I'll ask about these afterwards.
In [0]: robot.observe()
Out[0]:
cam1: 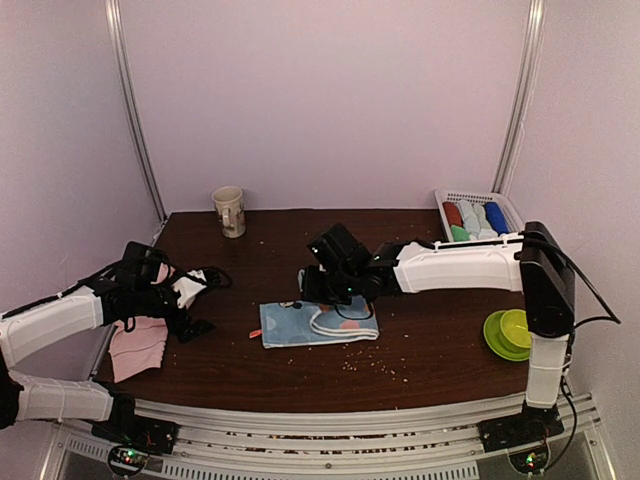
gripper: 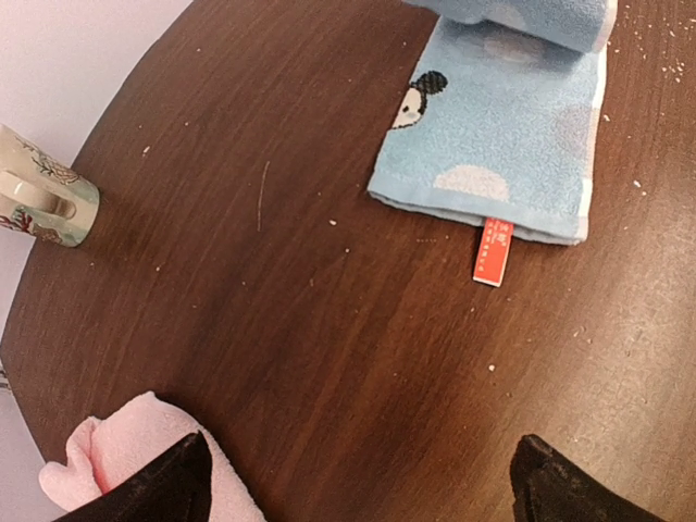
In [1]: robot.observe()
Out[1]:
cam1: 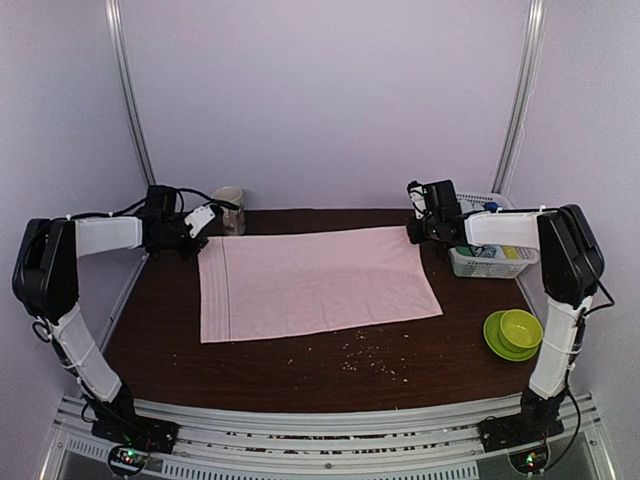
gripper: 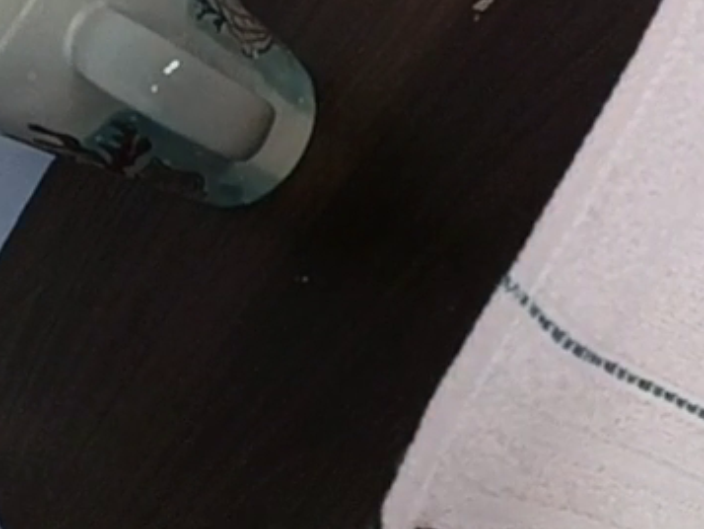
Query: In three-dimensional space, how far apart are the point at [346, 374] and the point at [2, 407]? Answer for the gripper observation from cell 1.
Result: 224 millimetres
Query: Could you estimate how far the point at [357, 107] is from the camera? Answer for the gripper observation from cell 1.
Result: 259 millimetres
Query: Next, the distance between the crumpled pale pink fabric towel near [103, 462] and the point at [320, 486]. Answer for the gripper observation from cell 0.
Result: 174 millimetres
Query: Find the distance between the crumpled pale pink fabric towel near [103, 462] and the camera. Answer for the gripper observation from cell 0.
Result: 206 millimetres
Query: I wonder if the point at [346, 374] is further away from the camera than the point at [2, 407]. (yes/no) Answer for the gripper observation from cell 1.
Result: no
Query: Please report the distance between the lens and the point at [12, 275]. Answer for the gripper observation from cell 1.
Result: 356 millimetres
